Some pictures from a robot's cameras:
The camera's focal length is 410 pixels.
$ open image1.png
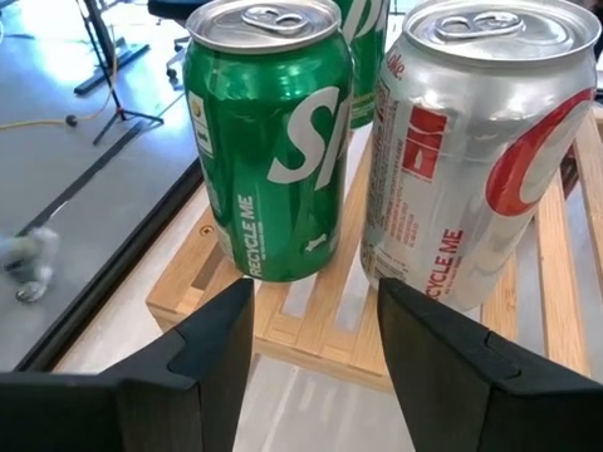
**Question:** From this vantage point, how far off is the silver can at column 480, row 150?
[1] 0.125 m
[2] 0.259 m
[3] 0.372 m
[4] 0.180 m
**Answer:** [1] 0.125 m

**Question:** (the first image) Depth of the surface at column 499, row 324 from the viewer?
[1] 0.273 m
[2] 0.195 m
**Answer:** [2] 0.195 m

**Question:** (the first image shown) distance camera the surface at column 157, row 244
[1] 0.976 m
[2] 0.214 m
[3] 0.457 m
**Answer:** [3] 0.457 m

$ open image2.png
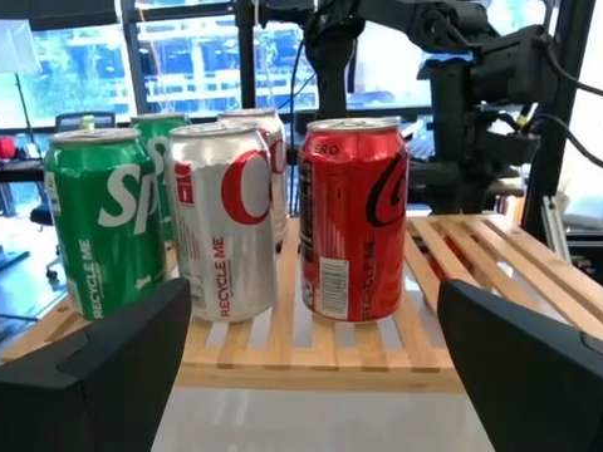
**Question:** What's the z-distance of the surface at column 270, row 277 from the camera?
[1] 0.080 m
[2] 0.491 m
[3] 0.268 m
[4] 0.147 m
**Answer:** [3] 0.268 m

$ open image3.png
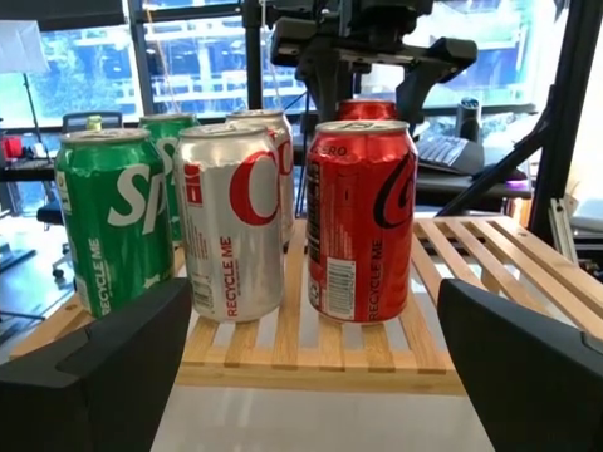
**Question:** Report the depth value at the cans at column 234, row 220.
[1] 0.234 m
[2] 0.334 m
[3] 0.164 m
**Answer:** [1] 0.234 m

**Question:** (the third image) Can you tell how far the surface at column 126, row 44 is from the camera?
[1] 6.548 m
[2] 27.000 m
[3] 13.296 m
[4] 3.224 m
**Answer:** [4] 3.224 m

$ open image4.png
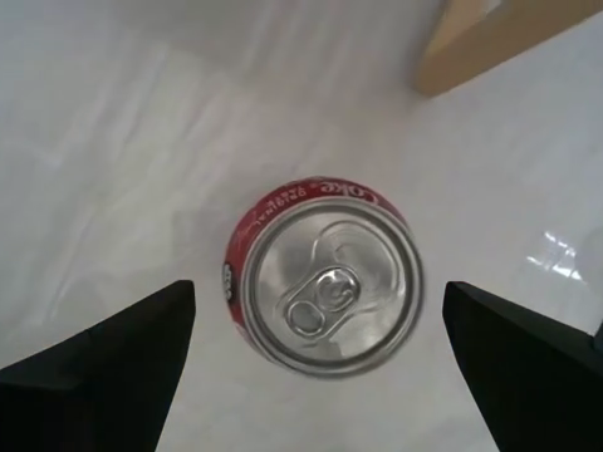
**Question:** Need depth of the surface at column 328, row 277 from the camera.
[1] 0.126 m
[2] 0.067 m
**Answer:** [1] 0.126 m

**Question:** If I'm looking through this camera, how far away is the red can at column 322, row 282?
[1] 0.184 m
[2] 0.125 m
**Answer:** [2] 0.125 m

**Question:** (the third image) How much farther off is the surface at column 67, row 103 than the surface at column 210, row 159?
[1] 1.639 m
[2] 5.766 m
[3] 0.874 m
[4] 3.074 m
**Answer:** [4] 3.074 m

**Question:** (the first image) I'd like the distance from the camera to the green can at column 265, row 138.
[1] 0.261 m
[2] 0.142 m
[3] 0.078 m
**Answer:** [2] 0.142 m

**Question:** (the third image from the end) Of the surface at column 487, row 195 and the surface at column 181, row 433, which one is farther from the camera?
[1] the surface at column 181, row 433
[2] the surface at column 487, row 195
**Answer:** [2] the surface at column 487, row 195

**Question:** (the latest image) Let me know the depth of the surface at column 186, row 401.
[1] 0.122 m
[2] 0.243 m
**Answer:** [2] 0.243 m

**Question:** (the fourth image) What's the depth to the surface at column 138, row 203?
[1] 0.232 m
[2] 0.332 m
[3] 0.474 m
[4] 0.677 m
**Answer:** [1] 0.232 m

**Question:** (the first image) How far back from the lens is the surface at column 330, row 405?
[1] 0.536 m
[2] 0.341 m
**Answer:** [2] 0.341 m

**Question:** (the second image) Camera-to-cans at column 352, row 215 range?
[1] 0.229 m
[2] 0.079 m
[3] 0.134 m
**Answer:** [1] 0.229 m

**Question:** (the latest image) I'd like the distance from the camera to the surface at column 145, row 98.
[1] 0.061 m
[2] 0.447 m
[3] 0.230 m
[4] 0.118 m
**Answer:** [3] 0.230 m

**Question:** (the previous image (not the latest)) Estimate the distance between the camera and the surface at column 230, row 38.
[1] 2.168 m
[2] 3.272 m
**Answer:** [2] 3.272 m

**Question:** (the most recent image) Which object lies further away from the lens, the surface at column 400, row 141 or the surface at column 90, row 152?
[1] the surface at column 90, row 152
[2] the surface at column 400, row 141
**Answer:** [2] the surface at column 400, row 141

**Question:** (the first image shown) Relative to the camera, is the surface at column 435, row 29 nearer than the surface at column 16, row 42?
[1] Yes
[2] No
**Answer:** [1] Yes

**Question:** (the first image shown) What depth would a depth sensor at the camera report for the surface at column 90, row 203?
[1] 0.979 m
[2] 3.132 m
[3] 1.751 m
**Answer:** [3] 1.751 m

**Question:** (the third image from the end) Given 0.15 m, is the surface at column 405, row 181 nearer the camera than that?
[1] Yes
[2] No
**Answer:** [2] No

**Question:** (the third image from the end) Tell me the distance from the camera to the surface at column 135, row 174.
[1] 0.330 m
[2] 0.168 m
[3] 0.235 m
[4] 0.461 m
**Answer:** [3] 0.235 m

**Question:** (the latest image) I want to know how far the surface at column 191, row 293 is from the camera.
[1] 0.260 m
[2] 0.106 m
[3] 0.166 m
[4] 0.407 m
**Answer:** [2] 0.106 m

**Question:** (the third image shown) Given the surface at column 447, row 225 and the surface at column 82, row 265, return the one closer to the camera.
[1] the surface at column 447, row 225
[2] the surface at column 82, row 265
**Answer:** [2] the surface at column 82, row 265

